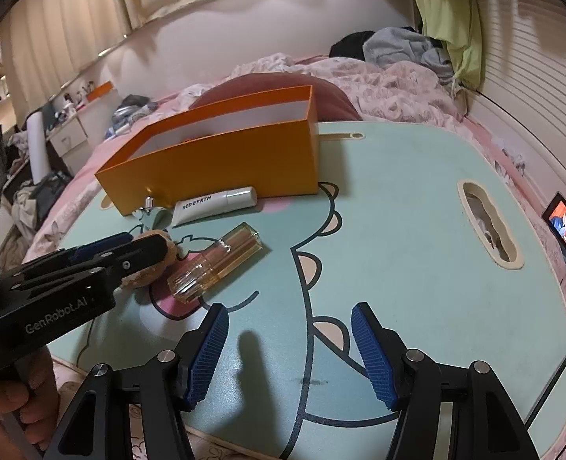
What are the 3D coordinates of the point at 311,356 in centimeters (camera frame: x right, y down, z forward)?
(1.5, 6.6, 11.4)

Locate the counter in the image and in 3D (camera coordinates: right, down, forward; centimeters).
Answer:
[408,233], at (9.0, 0.1, 15.8)

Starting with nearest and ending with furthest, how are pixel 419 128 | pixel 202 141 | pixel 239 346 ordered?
pixel 239 346, pixel 202 141, pixel 419 128

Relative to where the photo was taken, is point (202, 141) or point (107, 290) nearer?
point (107, 290)

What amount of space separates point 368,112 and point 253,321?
0.529 metres

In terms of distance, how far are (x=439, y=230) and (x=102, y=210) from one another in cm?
40.8

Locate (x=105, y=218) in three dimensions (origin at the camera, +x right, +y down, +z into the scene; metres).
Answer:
(-0.244, -0.019, 0.268)

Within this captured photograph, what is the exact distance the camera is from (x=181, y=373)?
0.215ft

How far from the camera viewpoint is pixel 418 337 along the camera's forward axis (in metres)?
0.107

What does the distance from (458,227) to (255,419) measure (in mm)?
187

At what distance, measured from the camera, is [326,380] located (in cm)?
10.3

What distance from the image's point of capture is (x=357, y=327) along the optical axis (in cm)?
10.1

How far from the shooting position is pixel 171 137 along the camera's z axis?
306 millimetres

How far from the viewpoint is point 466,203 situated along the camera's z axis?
165 mm

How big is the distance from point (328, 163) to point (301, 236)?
102 millimetres

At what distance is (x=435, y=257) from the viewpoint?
140 millimetres

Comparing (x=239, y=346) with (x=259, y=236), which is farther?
(x=259, y=236)

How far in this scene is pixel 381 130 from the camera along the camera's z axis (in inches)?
10.90
